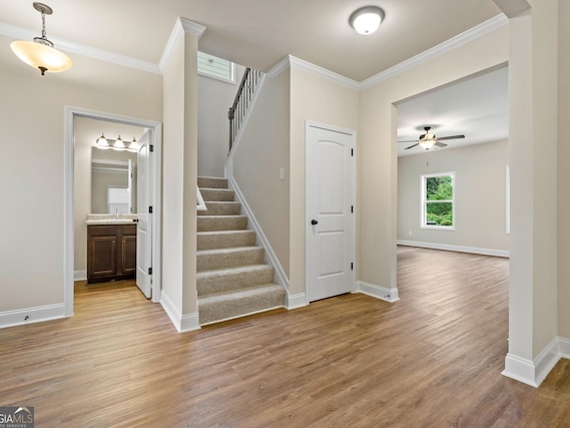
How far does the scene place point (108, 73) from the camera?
312 cm

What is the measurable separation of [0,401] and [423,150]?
9013 mm

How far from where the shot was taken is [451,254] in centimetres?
710

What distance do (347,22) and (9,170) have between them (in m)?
3.46

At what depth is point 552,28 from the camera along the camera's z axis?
6.79ft

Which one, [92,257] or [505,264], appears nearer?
[92,257]

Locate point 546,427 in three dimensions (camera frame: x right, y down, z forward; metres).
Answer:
(1.37, 1.12, 1.43)

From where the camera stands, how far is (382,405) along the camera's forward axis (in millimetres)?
1610

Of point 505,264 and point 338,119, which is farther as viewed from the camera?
point 505,264

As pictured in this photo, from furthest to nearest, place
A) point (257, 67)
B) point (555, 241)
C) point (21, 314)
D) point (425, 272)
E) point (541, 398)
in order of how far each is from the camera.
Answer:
point (425, 272) → point (257, 67) → point (21, 314) → point (555, 241) → point (541, 398)

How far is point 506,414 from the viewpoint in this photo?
152 centimetres

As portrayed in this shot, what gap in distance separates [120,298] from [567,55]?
198 inches

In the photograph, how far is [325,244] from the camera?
3.50m

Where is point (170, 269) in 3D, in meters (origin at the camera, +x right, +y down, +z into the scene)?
(-1.22, 0.59, 3.01)

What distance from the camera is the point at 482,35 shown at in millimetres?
2611

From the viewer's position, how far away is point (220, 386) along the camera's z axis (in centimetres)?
180

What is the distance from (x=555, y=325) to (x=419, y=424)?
1580 millimetres

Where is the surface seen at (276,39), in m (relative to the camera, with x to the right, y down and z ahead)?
(-0.08, -1.79, 2.87)

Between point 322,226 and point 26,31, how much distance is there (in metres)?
3.56

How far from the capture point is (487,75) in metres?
3.60

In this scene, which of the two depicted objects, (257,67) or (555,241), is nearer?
(555,241)

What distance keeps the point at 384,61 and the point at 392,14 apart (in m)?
0.83

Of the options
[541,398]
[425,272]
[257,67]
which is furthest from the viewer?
[425,272]
